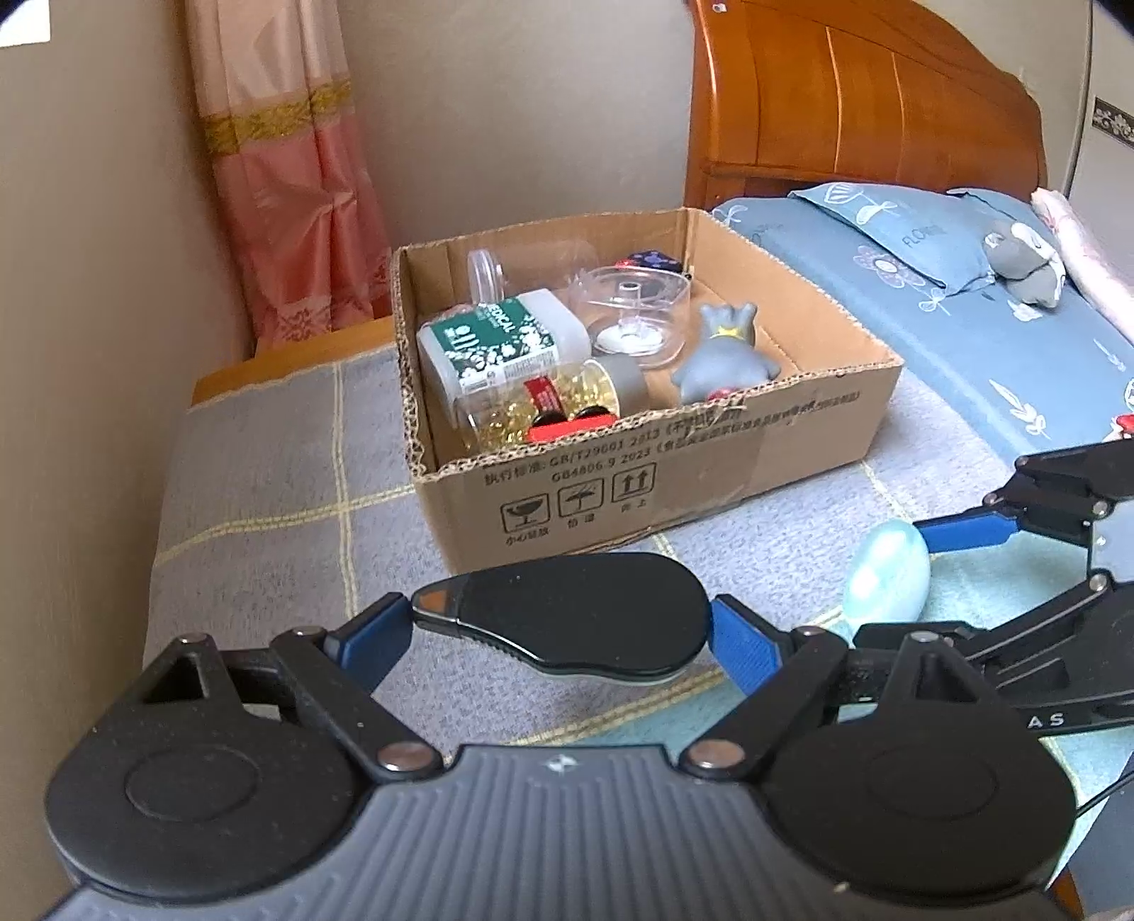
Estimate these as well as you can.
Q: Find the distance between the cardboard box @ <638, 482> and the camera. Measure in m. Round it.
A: I'd estimate 0.23 m.
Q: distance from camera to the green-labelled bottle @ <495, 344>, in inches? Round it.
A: It's roughly 11 in from the lens.
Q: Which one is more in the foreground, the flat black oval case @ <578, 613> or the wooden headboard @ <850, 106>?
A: Should be the flat black oval case.
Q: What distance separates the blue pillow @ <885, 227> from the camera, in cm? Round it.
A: I'd estimate 79 cm.
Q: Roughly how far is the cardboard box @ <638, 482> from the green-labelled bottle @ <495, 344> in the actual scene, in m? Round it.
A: ~0.11 m
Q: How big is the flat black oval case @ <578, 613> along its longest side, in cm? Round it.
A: Probably 8 cm.
